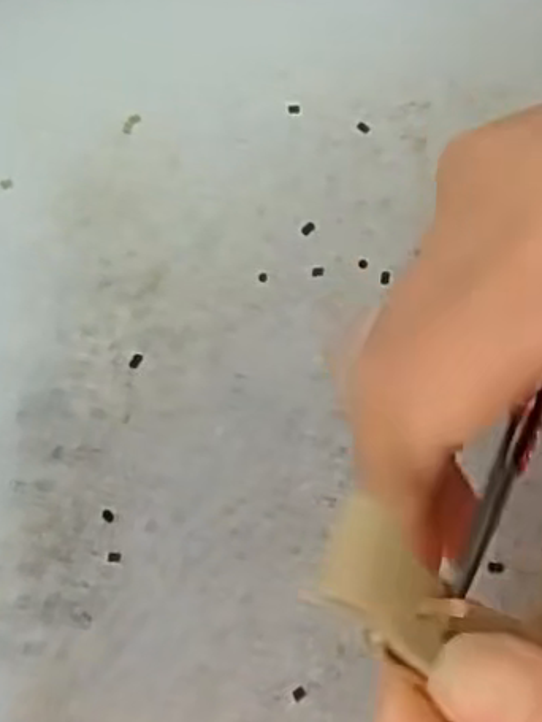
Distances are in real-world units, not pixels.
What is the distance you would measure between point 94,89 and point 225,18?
1.86 inches

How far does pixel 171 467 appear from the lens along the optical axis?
258 mm

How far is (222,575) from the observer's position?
0.251 meters

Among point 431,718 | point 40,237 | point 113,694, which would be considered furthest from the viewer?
point 40,237

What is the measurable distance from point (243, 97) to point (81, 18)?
0.191ft

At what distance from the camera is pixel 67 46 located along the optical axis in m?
0.295

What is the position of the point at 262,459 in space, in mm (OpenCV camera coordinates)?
(-2, 25, 259)

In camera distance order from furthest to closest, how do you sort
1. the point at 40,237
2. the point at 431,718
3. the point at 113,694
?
1. the point at 40,237
2. the point at 113,694
3. the point at 431,718

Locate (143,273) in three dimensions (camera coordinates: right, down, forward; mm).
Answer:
(-36, -24, 273)

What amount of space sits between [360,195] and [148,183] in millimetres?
62

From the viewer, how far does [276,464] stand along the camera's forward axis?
0.851ft

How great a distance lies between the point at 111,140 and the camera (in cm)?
28.6

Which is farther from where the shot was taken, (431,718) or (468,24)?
(468,24)

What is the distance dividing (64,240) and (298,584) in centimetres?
11.3

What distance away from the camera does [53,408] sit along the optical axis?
262 mm

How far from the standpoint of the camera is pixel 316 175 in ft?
0.935

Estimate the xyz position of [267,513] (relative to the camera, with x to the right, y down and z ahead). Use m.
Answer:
(-0.001, 0.038, 0.255)

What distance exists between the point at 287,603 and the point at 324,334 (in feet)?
0.231

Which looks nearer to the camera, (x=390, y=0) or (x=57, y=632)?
(x=57, y=632)

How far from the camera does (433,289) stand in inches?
6.67

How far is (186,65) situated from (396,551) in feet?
0.650

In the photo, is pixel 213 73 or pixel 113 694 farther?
pixel 213 73

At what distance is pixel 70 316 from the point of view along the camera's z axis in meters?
0.269
